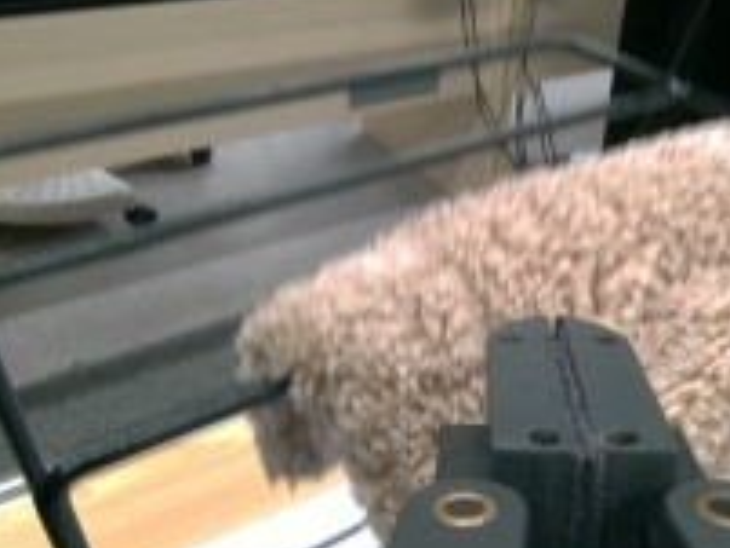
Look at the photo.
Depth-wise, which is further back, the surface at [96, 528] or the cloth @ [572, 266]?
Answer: Probably the surface at [96, 528].
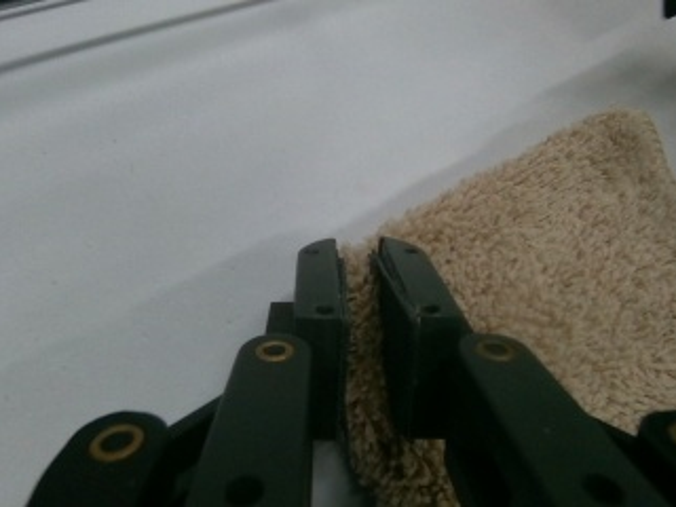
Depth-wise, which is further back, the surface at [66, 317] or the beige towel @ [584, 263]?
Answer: Probably the beige towel @ [584, 263].
